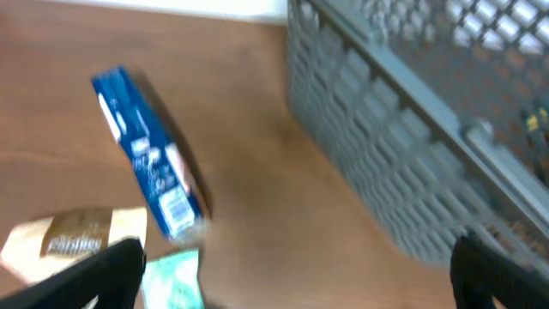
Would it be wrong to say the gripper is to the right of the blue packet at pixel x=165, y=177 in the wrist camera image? No
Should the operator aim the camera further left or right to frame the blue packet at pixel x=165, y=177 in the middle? Left
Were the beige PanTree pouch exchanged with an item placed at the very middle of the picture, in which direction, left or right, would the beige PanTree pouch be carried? Right
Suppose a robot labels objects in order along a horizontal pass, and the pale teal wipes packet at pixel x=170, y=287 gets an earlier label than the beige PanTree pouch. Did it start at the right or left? Right
